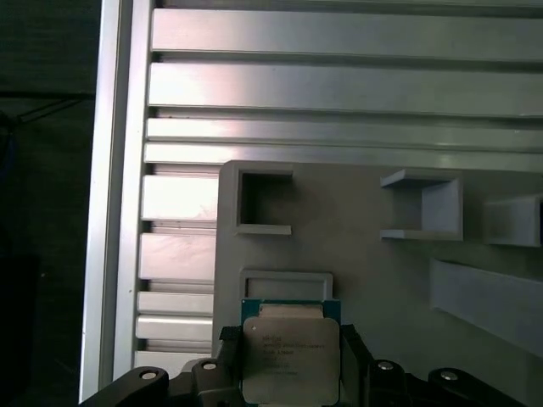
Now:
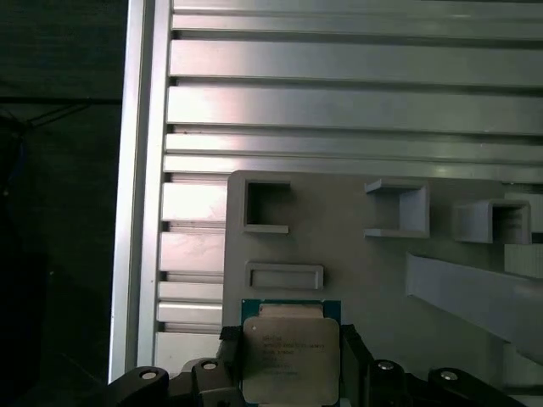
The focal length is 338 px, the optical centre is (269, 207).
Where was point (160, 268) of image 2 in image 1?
[140, 275]
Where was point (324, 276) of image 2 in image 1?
[334, 286]
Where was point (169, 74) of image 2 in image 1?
[151, 48]
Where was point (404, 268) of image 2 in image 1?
[427, 275]
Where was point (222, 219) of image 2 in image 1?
[213, 218]
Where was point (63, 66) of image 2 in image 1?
[55, 60]
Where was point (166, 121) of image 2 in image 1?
[148, 104]
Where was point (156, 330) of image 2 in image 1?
[135, 348]
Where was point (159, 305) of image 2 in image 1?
[139, 319]
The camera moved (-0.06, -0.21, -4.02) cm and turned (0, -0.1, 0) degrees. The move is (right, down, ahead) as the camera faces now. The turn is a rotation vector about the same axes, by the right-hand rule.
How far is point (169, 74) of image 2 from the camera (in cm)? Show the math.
In image 1: (151, 48)
Lens distortion: small
Corrected for the turn = (151, 48) rotated by (0, 0.1, 0) degrees = (152, 48)
Disparity in y = 48 - 74 = -26 px
Pixels from centre = 48 - 207 = -159 px
Depth = (focal length * move down - pixels from centre * move ahead) / disparity = (338 * (-0.21) - (-159) * (-4.02)) / (-26) = (-70.98 - 639.18) / (-26) = -710.16 / (-26) = 27.3 cm
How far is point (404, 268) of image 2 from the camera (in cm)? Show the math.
In image 1: (427, 275)
Lens distortion: small
Corrected for the turn = (427, 275) rotated by (0, 0.1, 0) degrees = (428, 275)
Disparity in x = 428 - 404 = 24 px
Pixels from centre = 428 - 269 = 159 px
Depth = (focal length * move right - pixels from centre * move ahead) / disparity = (338 * (-0.06) - 159 * (-4.02)) / 24 = (-20.28 - (-639.18)) / 24 = 618.9 / 24 = 25.8 cm
